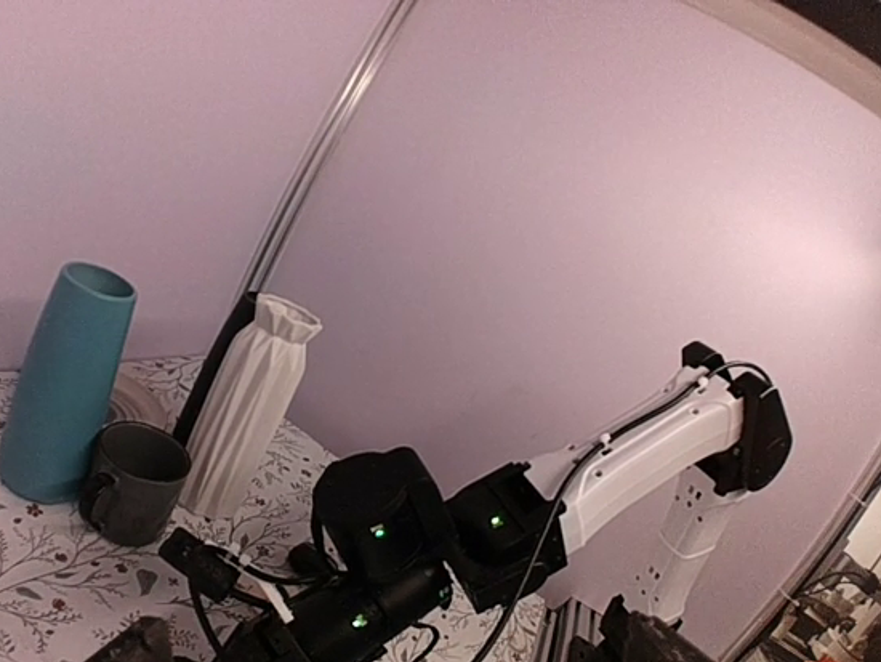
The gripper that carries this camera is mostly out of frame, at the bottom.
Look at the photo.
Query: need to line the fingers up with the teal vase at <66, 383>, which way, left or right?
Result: Left.
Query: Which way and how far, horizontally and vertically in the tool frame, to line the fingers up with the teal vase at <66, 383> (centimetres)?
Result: Left: 27.1 cm and down: 8.6 cm.
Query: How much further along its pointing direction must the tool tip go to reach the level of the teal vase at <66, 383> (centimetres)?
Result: 28.7 cm.
